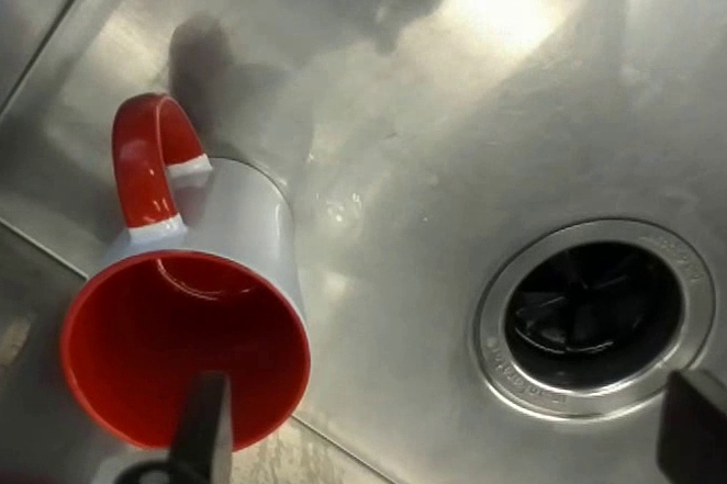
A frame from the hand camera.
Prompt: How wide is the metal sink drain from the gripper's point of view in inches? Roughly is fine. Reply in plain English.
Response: It's about 5 inches across.

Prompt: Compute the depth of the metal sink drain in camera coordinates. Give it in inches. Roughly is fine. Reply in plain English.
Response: 16 inches, roughly.

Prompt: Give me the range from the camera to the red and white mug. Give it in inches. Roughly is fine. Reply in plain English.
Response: Maybe 15 inches.

